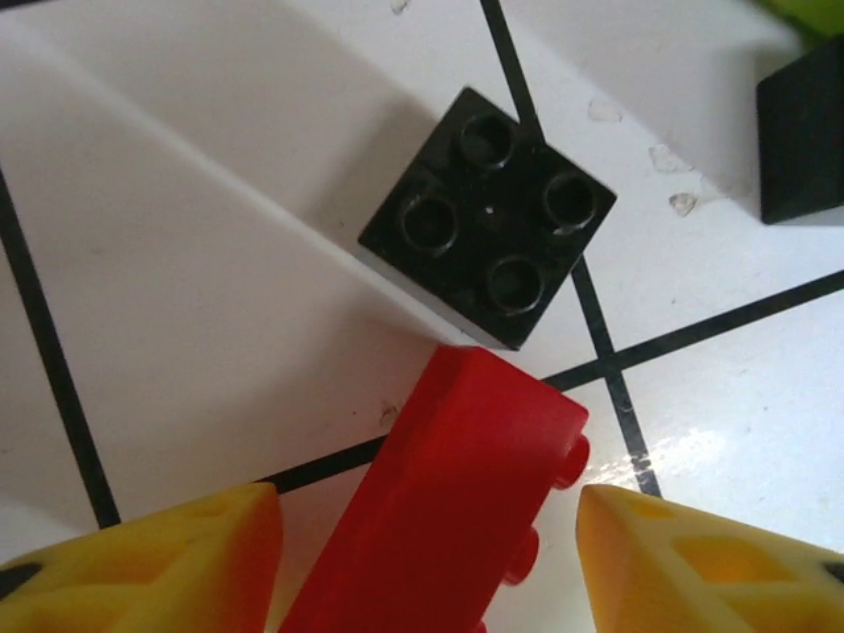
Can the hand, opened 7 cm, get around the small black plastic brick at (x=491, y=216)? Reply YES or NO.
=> YES
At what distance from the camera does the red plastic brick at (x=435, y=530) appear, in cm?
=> 7.2
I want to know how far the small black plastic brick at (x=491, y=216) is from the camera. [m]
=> 0.084
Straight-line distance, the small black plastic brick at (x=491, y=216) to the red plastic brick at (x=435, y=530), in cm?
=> 4.8
